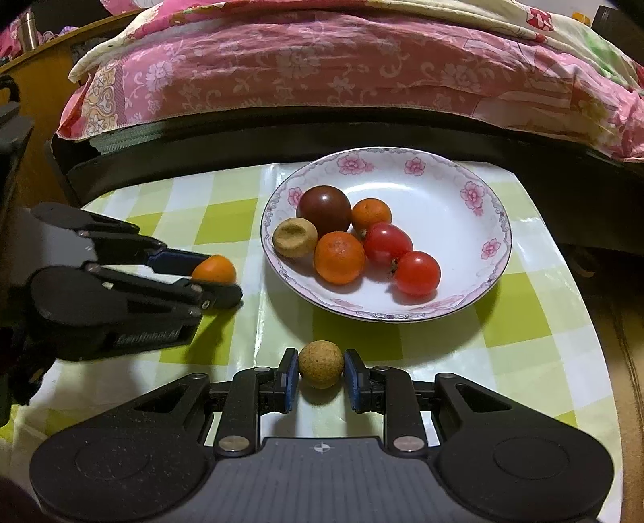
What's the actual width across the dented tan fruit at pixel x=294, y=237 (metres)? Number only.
0.029
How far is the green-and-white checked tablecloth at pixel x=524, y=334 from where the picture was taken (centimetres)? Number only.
16.7
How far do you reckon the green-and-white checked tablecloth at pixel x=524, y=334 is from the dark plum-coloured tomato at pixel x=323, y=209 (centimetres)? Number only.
16.3
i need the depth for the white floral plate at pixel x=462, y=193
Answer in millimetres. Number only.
225
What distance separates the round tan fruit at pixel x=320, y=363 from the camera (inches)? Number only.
5.3
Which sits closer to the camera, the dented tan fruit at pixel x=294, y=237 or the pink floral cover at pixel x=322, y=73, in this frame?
dented tan fruit
